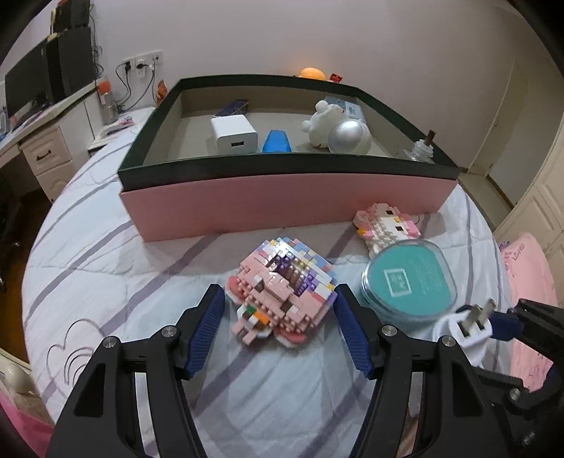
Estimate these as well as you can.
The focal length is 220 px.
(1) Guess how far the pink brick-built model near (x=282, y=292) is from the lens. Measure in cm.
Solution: 10.2 cm
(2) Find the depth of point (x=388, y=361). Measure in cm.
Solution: 5.8 cm
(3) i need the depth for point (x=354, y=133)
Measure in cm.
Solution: 18.1 cm
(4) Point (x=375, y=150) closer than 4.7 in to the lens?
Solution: No
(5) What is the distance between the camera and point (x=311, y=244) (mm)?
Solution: 147 mm
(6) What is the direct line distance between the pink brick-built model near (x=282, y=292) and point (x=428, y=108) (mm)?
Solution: 2139 mm
